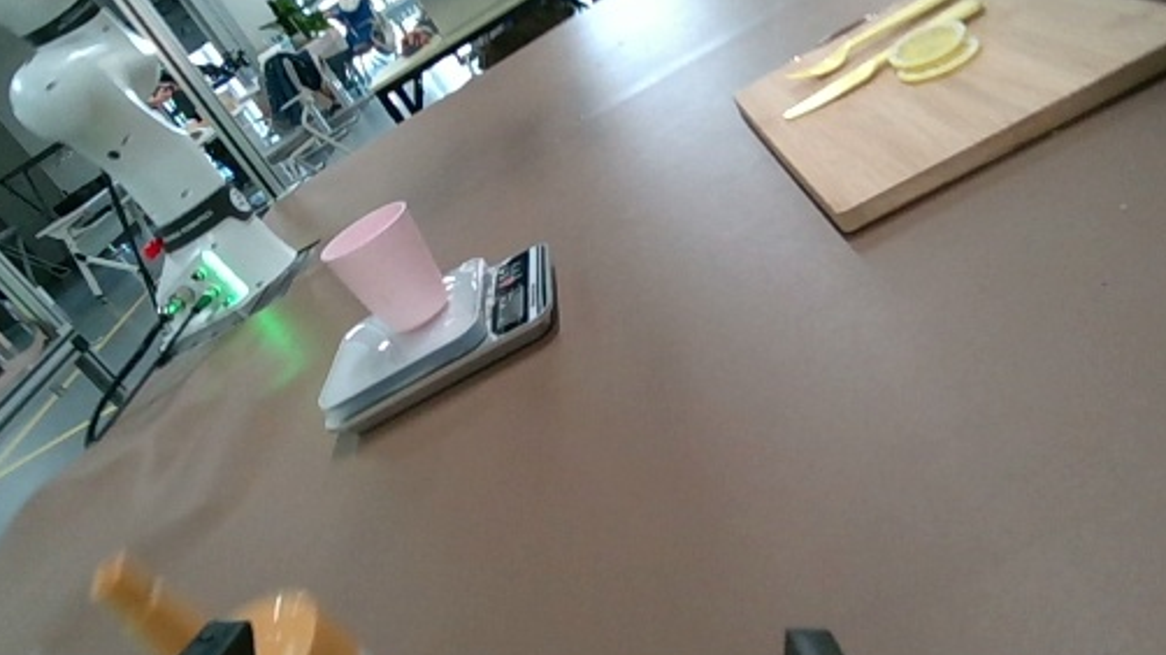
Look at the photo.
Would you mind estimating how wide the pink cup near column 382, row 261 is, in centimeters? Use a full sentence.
The pink cup near column 382, row 261 measures 6.5 cm across.
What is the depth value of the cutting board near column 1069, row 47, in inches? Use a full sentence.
The cutting board near column 1069, row 47 sits 22.5 in from the camera.
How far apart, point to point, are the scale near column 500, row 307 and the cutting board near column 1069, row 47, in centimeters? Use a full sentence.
The 3D distance between the scale near column 500, row 307 and the cutting board near column 1069, row 47 comes to 43.1 cm.
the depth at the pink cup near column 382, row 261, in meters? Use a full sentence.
Relative to the camera, the pink cup near column 382, row 261 sits at a depth of 0.669 m.
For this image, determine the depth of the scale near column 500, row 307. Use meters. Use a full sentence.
The estimated depth of the scale near column 500, row 307 from the camera is 0.700 m.
